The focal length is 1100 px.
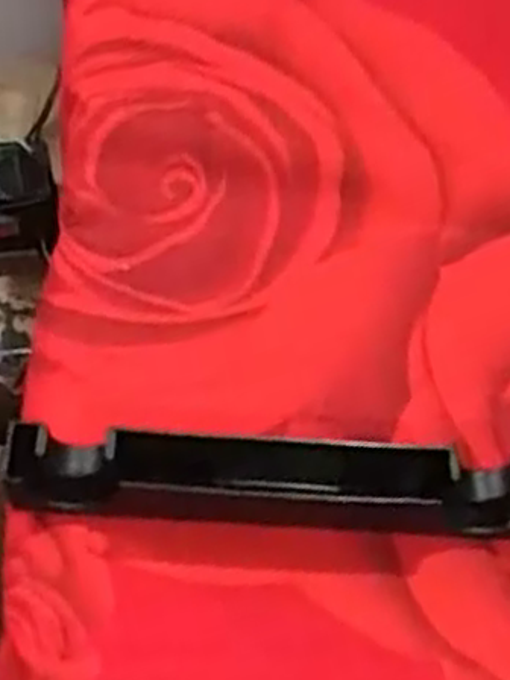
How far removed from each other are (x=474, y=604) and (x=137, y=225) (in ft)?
0.698

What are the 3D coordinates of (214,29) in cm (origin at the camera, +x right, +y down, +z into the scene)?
(-2.0, -15.1, 54.2)

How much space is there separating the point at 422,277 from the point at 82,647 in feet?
0.706

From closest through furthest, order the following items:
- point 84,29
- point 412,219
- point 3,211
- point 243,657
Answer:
point 243,657, point 412,219, point 84,29, point 3,211

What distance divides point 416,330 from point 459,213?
0.220 ft

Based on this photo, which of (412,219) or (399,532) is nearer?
(399,532)

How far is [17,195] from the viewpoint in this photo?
2.673 ft

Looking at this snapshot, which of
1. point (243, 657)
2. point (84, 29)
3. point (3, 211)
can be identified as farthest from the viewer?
point (3, 211)

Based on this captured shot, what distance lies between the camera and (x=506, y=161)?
20.06 inches

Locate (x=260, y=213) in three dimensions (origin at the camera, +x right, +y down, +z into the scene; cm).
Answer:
(0.2, -5.5, 48.6)

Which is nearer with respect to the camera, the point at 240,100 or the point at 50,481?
the point at 50,481

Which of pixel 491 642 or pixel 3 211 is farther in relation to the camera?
pixel 3 211

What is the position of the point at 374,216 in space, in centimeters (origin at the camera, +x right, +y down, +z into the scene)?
(5.2, -5.4, 48.9)

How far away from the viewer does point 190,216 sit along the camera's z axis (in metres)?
0.486

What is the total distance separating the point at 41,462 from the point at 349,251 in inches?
6.67

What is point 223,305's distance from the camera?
0.464m

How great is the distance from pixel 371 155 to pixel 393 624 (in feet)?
0.699

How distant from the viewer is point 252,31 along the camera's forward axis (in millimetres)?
541

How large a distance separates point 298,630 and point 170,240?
7.14 inches

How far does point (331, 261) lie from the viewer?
1.570 ft

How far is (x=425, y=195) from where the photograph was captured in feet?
1.628

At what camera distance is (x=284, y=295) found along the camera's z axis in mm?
467

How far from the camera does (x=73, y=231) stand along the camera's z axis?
0.477 metres
